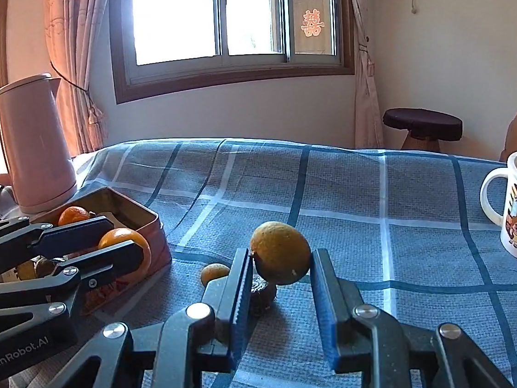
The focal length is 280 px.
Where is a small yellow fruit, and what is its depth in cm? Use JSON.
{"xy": [281, 253], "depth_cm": 11.1}
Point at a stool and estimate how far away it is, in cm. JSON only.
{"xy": [427, 127], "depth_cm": 166.8}
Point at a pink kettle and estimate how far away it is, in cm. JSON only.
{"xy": [42, 177], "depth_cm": 35.7}
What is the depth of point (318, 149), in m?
0.382
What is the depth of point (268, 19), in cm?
160.1
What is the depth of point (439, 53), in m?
1.841
